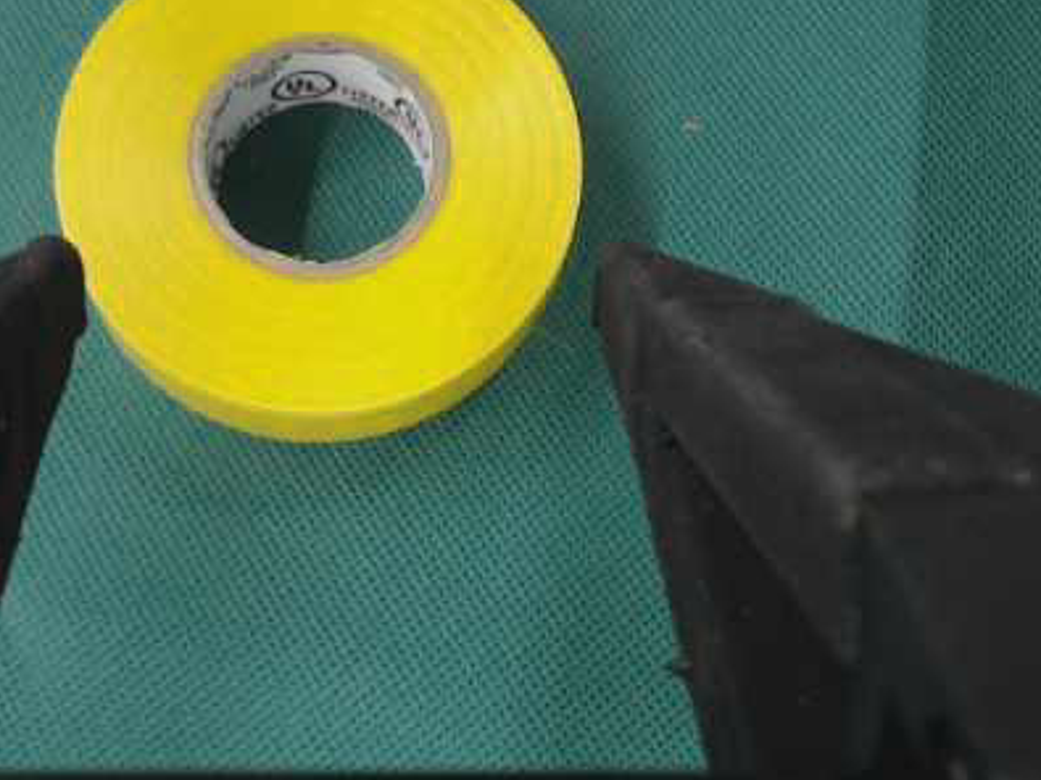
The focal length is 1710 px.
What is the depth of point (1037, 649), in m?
0.078
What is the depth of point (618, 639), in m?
0.238
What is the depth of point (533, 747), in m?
0.233
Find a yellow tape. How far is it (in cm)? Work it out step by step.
Location: (291, 14)
Edges: (56, 183), (578, 183)
Span in the image = 578 - 56 = 522 px
Physical span ~ 7.3 cm
Depth = focal length * physical span / span in the image = 1710 * 7.3 / 522 = 23.9 cm
